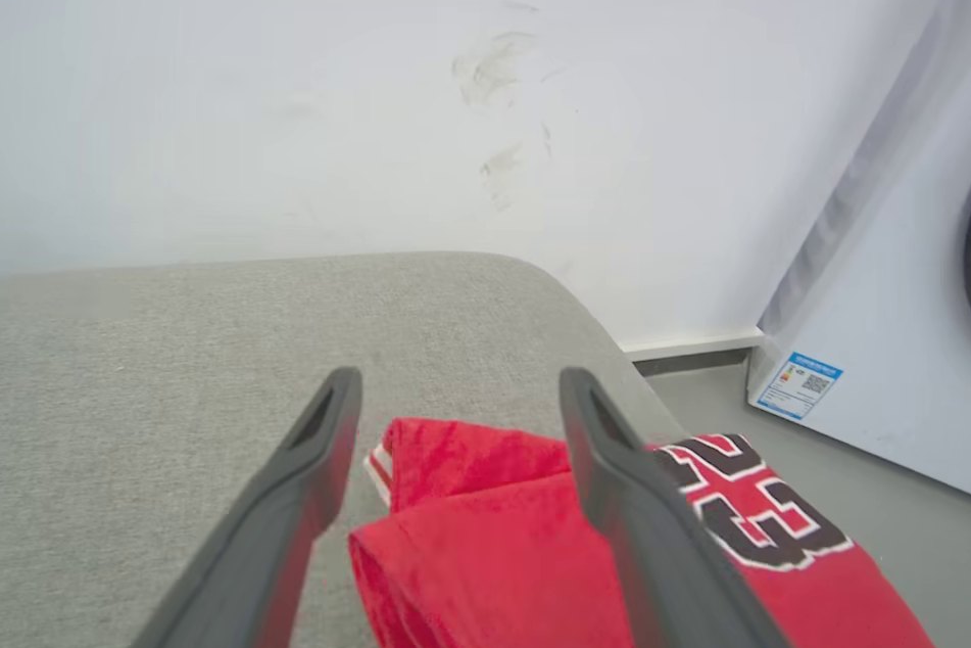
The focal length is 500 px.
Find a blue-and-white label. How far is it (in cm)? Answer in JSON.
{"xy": [805, 380], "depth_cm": 75.0}
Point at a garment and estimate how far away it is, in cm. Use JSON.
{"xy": [482, 564], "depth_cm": 16.1}
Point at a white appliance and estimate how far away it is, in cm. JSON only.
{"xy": [881, 367], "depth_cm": 68.9}
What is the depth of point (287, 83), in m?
0.454
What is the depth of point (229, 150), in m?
0.475
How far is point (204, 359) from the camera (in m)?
0.280
